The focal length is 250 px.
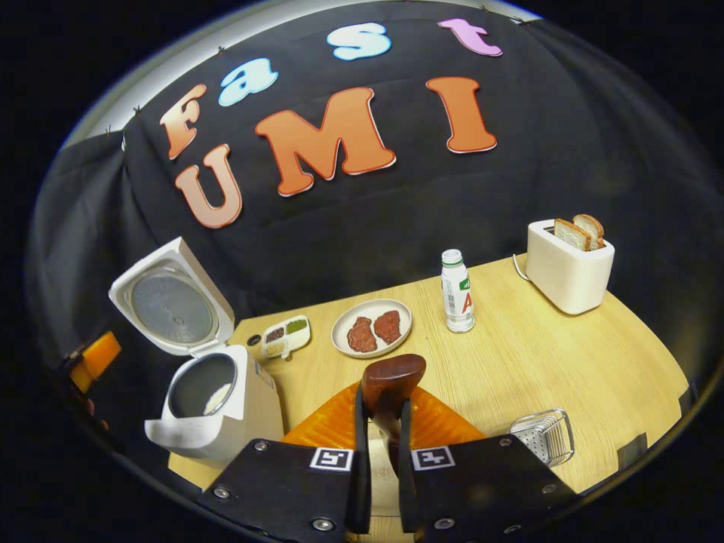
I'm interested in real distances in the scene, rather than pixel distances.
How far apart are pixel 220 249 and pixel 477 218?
92.1 centimetres

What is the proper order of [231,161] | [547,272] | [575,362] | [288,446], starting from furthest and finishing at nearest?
[231,161] → [547,272] → [575,362] → [288,446]

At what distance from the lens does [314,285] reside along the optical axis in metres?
0.863

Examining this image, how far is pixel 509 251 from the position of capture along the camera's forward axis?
0.756 meters

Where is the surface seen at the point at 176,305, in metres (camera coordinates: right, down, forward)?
(-0.386, 0.076, 0.386)

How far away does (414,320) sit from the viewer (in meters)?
0.590

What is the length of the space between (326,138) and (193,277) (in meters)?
0.551

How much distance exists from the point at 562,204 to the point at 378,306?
0.807m

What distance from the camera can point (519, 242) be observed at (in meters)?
0.735

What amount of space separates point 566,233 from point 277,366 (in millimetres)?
814

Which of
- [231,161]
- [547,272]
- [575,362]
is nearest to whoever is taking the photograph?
[575,362]

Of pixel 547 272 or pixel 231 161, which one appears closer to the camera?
pixel 547 272

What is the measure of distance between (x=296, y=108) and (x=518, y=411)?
0.963 meters

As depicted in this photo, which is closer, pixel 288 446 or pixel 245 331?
pixel 288 446

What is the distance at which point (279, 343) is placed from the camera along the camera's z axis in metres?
0.678

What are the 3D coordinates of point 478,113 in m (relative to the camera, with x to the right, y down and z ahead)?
(0.348, -0.566, 0.529)

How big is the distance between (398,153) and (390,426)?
721 mm

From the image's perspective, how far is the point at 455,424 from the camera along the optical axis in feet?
0.266

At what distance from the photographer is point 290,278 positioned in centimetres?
85.1

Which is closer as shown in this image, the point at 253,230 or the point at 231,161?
the point at 231,161

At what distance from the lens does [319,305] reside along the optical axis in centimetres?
85.5

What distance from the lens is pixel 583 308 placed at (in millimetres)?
346

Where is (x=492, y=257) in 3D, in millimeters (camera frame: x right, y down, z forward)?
(465, -60, 775)
